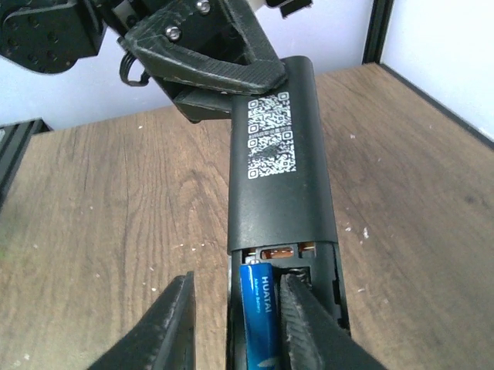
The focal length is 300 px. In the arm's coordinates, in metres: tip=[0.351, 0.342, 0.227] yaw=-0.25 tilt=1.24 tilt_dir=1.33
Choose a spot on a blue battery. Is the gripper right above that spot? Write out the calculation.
Blue battery: pixel (256, 275)
Spot straight below the gripper: (250, 293)
Error right in the picture ≈ 0.002 m
Error up in the picture ≈ 0.000 m
Picture right, in the arm's axes = (cos(yaw), sin(yaw)) = (cos(-0.25), sin(-0.25)) = (0.969, -0.247)
Picture up, in the arm's axes = (-sin(yaw), cos(yaw)) = (0.247, 0.969)
Move = error right * picture right + error up * picture up = 0.002 * (0.969, -0.247) + 0.000 * (0.247, 0.969) = (0.002, 0.000) m
Target = tip + move = (0.351, 0.342) + (0.002, 0.000) = (0.353, 0.342) m
Length of the move = sqrt(0.002^2 + 0.000^2) = 0.002 m
Lined up (within 0.02 m)? 0.002 < 0.02, so yes
